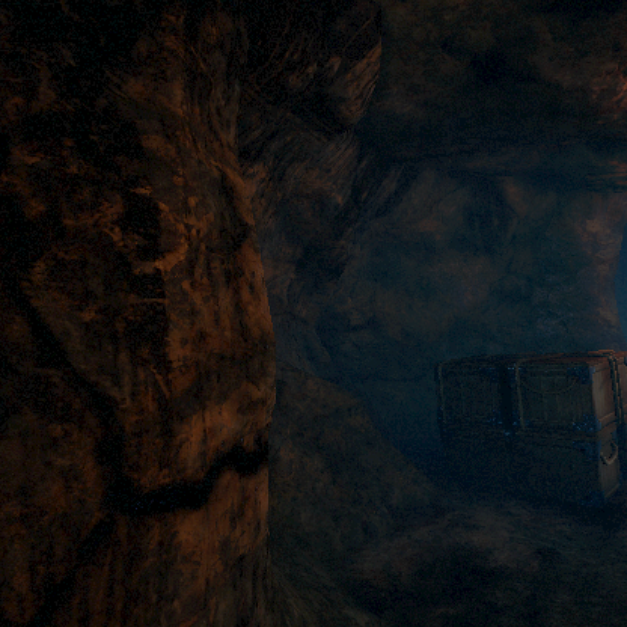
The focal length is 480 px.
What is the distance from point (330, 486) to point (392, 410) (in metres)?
4.28

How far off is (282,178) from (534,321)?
27.0 ft

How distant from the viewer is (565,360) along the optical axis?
21.3 feet

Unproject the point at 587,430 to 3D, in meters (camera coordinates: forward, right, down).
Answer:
(6.12, 3.31, 1.42)

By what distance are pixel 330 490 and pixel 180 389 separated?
416 centimetres

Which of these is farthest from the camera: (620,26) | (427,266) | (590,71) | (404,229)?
(427,266)

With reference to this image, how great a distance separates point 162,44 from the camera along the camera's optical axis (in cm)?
208

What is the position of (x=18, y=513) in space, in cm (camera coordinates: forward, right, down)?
(152, -95, 64)

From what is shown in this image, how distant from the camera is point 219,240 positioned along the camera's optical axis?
2.22m

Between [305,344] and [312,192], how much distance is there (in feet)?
10.0

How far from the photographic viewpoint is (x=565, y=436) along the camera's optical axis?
6227 mm

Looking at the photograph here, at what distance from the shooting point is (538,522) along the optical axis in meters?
5.69

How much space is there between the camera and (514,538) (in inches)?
205

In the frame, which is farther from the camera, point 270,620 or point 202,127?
point 270,620

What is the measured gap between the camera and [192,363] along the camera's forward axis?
1.93m

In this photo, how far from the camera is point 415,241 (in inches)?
399

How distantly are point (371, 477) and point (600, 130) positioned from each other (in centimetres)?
514

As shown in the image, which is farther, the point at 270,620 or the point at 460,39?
the point at 460,39

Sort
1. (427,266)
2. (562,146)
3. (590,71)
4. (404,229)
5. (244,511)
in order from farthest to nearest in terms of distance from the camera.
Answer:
(427,266) > (404,229) > (562,146) > (590,71) > (244,511)

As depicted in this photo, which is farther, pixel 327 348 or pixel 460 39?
pixel 327 348

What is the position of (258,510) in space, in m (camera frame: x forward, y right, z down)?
(2.44, -0.28, 0.99)

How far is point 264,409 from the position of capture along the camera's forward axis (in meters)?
2.42

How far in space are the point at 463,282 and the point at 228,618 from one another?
964 centimetres
